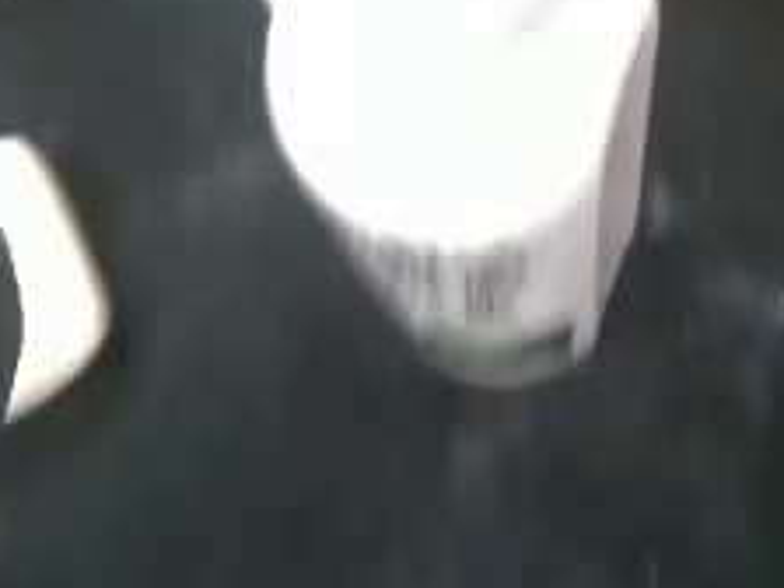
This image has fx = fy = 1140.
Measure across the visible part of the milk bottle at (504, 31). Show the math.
True size ≈ 5.4 cm
Edges: (264, 68), (655, 8)
Size in the image = √((655 − 264)² + (68 − 8)²) = 396 px
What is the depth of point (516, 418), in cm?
24.9
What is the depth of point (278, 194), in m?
0.275
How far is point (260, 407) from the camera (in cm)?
26.3
